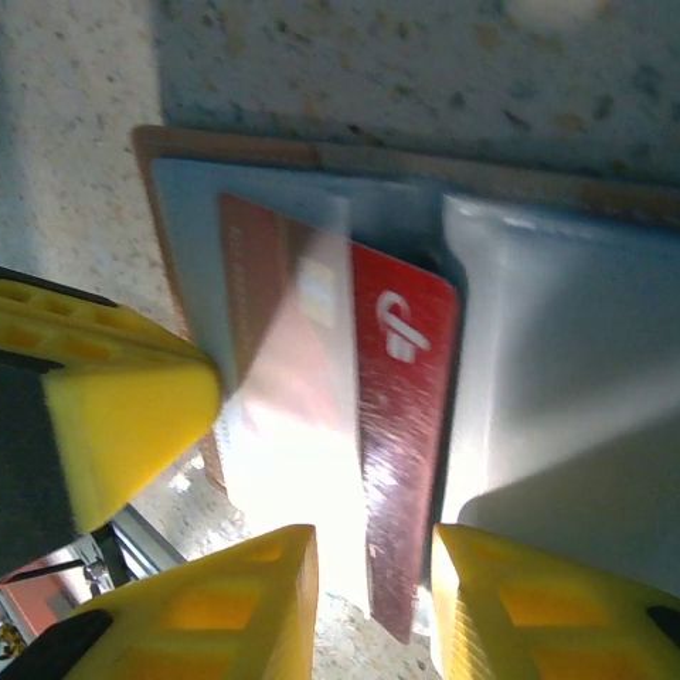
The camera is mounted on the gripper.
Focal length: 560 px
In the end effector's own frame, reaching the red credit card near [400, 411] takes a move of 0.2 in to the right, 0.8 in up and 0.5 in forward.
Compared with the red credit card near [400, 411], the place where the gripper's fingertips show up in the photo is lower.
